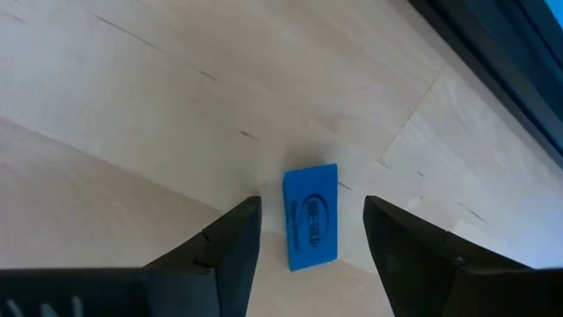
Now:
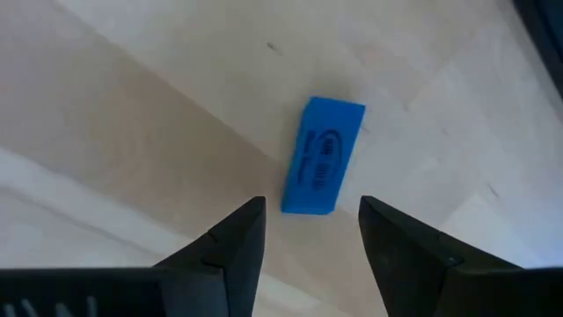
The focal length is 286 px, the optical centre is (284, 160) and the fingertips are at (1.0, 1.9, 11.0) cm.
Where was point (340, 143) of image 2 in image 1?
[324, 202]
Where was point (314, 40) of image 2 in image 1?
[280, 121]
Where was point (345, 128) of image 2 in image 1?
[324, 188]
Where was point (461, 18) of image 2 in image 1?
[415, 78]
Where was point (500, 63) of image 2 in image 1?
[459, 108]
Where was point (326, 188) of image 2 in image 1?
[324, 242]
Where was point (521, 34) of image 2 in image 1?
[474, 80]
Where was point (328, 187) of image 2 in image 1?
[325, 241]
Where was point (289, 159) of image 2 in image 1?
[284, 228]
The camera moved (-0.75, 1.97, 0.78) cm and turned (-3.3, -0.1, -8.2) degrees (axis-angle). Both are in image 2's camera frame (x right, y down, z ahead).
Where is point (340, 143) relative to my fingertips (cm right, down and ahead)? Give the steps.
In image 1: (324, 202)
Lens distortion: small
Corrected for the turn = (324, 202) rotated by (3.3, 0.1, 8.2) degrees = (319, 191)
Disparity in y = 191 - 143 = 48 px
Pixels from centre = 191 - 160 = 31 px
Depth = (focal length * move down - pixels from centre * move ahead) / disparity = (286 * 1.97 - 31 * 0.78) / 48 = (563.42 - 24.18) / 48 = 539.24 / 48 = 11.2 cm
Right of the camera = (x - centre x) * depth / focal length = (340 - 284) * 11.2 / 286 = 2.2 cm
Down from the camera = (y - centre y) * depth / focal length = (143 - 160) * 11.2 / 286 = -0.7 cm
From the fingertips = (right, down, depth) - fingertips = (2.2, -0.7, 11.2) - (1.0, 1.9, 11.0) = (1.2, -2.6, 0.2) cm
Between the fingers? no
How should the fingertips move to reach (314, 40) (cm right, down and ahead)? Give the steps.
In image 1: (280, 121)
Lens distortion: small
Corrected for the turn = (280, 121) rotated by (3.3, 0.1, 8.2) degrees = (287, 104)
Disparity in y = 104 - 40 = 64 px
Pixels from centre = 104 - 160 = -56 px
Depth = (focal length * move down - pixels from centre * move ahead) / disparity = (286 * 1.97 - (-56) * 0.78) / 64 = (563.42 - (-43.68)) / 64 = 607.1 / 64 = 9.5 cm
Right of the camera = (x - centre x) * depth / focal length = (314 - 284) * 9.5 / 286 = 1.0 cm
Down from the camera = (y - centre y) * depth / focal length = (40 - 160) * 9.5 / 286 = -4.0 cm
From the fingertips = (right, down, depth) - fingertips = (1.0, -4.0, 9.5) - (1.0, 1.9, 11.0) = (0.0, -5.9, -1.5) cm
Between the fingers? no
